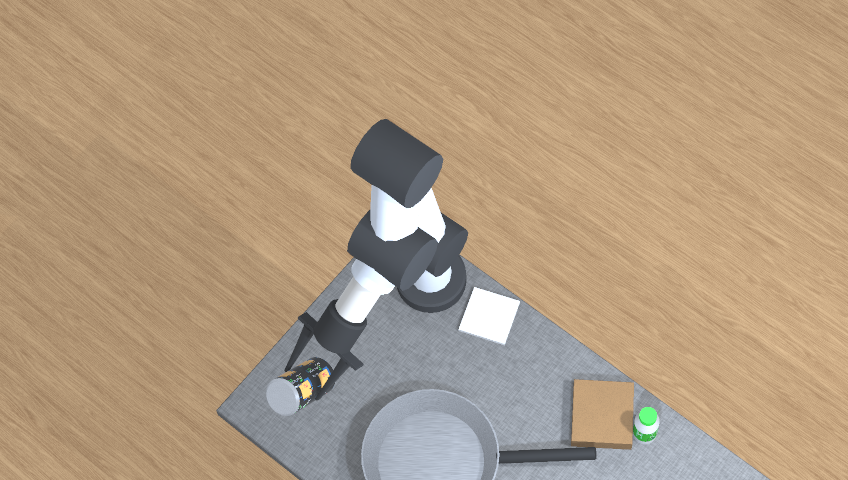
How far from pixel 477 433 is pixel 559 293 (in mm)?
1084

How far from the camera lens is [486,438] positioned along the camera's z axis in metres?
3.217

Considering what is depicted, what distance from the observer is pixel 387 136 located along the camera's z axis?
2.813 m

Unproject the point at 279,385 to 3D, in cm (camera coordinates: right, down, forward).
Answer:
(-23.8, 24.0, 302.8)

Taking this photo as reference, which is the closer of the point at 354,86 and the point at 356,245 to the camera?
the point at 356,245

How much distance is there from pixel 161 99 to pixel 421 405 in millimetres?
1571

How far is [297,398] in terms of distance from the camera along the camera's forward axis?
3019mm

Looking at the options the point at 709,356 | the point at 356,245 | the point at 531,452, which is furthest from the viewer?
the point at 709,356

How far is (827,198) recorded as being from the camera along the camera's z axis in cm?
434.6

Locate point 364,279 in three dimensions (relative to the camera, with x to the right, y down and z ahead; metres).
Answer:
(-0.095, 0.063, 2.920)

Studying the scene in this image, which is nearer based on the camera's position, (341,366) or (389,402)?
(341,366)

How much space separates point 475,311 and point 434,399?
191 millimetres

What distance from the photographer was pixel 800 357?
4.184 metres

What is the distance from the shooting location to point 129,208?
4415 mm

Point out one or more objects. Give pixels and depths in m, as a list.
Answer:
- bottle [646,426]: 3.155 m
- can [298,386]: 3.026 m

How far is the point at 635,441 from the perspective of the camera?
3227 mm

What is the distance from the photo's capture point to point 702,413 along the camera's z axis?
4.139 m

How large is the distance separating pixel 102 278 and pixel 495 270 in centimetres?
92.8
